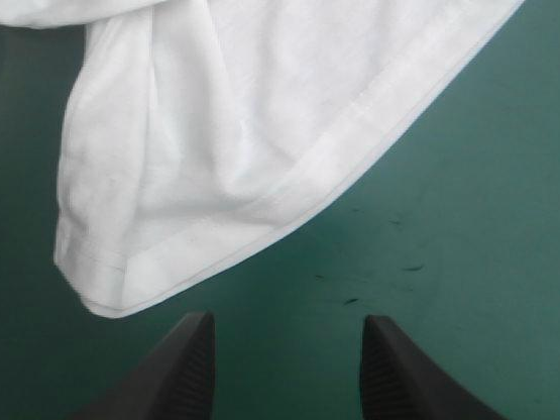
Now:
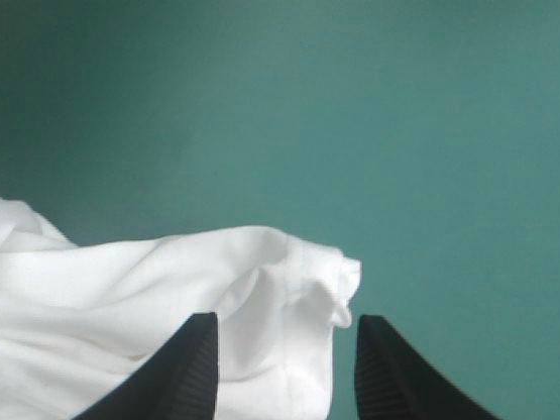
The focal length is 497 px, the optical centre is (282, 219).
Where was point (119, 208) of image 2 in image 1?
out of view
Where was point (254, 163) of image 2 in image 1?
out of view
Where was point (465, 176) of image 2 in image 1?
out of view
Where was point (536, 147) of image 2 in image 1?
out of view
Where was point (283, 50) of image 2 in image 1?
out of view
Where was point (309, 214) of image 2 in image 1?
out of view
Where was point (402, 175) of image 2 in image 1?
out of view
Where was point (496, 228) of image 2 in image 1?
out of view
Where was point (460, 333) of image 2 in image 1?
out of view
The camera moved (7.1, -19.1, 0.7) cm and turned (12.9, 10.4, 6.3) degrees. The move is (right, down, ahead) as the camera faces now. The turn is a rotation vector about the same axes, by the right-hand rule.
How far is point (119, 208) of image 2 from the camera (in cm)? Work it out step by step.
Match in image 1: out of view, so can't triangulate
Estimated depth ≈ 24.0 cm
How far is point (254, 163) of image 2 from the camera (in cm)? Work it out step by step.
Match in image 1: out of view, so can't triangulate
Estimated depth ≈ 25.5 cm
